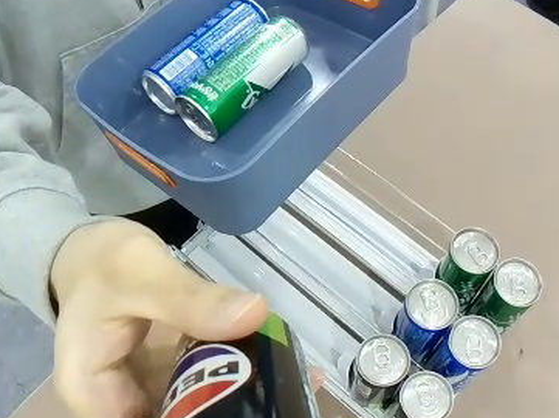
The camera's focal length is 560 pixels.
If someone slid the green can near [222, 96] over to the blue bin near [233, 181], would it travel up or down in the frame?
down

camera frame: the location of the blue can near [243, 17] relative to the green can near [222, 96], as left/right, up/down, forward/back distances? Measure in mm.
18 millimeters right, 91 millimeters up and 30 millimeters forward

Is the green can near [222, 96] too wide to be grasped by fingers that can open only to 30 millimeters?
yes

